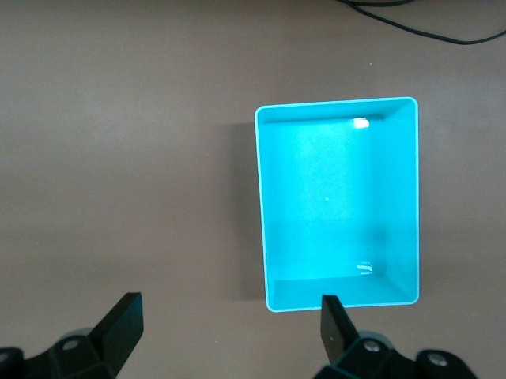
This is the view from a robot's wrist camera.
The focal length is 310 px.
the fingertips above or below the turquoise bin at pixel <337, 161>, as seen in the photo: Below
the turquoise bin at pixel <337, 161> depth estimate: 0.547 m
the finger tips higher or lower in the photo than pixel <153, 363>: Higher
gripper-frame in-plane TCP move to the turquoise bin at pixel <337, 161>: Right by 0.163 m, up by 0.067 m
